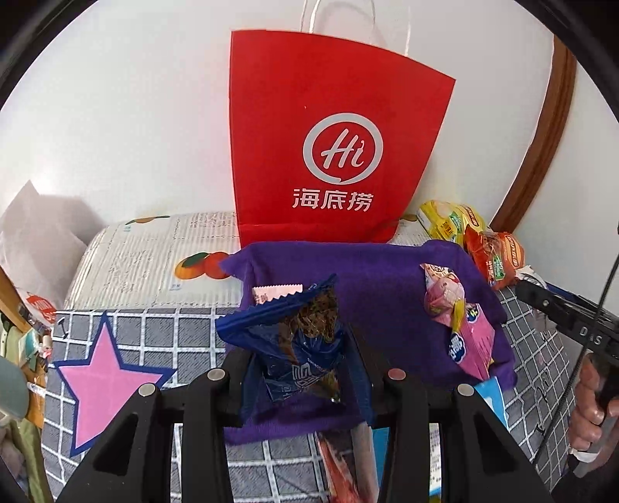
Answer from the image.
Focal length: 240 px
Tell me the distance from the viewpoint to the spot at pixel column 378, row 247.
Approximately 30.3 cm.
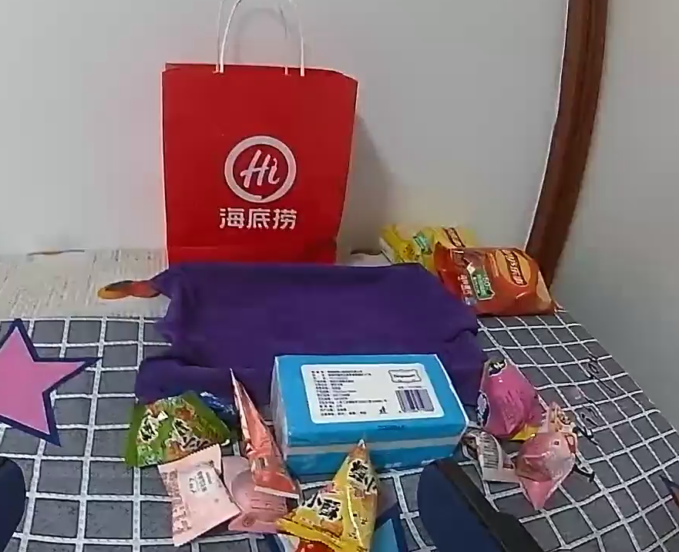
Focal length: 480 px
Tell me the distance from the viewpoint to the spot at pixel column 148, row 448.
Approximately 33.2 cm.
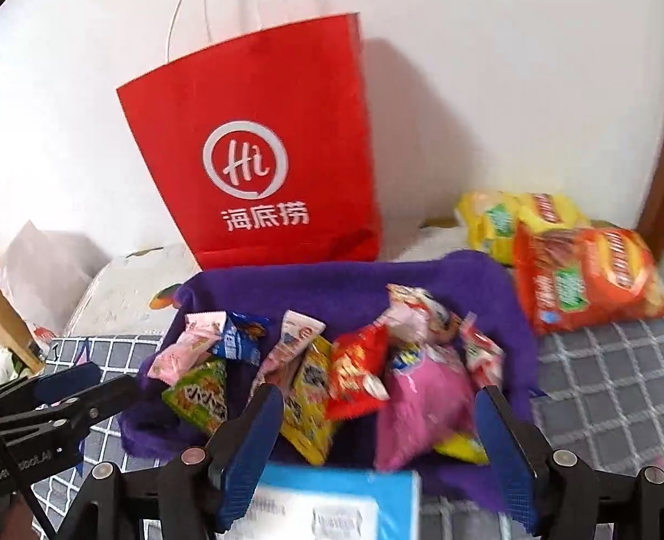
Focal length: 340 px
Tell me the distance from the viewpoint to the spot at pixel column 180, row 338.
Approximately 30.8 cm.
